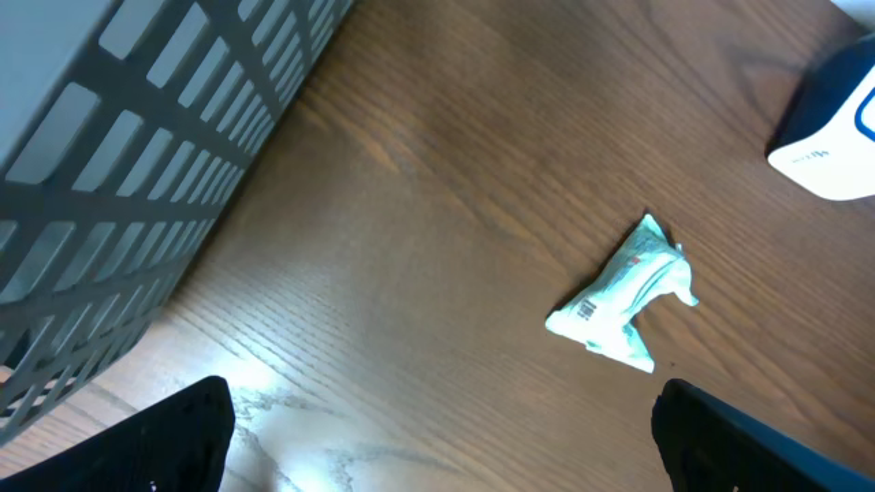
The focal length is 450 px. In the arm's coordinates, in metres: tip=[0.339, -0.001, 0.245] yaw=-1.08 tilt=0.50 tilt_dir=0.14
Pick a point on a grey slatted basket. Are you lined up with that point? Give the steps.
Grey slatted basket: pixel (123, 168)
Going straight down, the gripper lands at: (377, 292)
Offset right in the image ≈ -0.092 m
Offset up in the image ≈ 0.058 m
Image right, in the arm's axes = (cos(yaw), sin(yaw)) = (cos(-1.08), sin(-1.08)) = (0.471, -0.882)
Image up, in the arm's axes = (-sin(yaw), cos(yaw)) = (0.882, 0.471)
Move = offset right * image right + offset up * image up = -0.092 * (0.471, -0.882) + 0.058 * (0.882, 0.471) = (0.008, 0.108) m
Goal = tip + move = (0.339, -0.001) + (0.008, 0.108) = (0.347, 0.107) m
Distance to move = sqrt(0.008^2 + 0.108^2) = 0.108 m
Lined up (within 0.02 m)? 0.108 >= 0.02, so no
